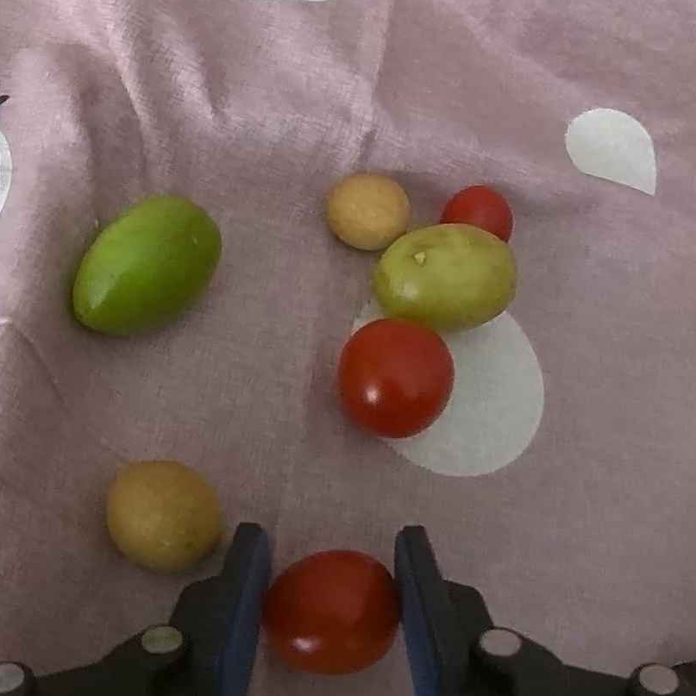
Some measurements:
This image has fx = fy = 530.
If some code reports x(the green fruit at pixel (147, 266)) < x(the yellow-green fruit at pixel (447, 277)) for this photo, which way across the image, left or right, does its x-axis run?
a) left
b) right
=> b) right
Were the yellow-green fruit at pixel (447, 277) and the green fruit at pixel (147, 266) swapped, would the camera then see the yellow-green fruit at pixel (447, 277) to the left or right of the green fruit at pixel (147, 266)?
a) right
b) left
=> b) left
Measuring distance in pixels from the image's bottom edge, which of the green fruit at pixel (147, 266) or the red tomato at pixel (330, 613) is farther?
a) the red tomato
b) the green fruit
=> b) the green fruit
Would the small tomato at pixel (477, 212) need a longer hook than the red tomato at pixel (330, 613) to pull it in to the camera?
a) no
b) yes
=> b) yes
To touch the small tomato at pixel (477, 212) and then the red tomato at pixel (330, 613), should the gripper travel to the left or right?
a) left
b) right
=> a) left
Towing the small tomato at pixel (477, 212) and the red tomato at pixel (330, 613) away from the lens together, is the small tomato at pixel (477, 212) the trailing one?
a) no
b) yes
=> a) no
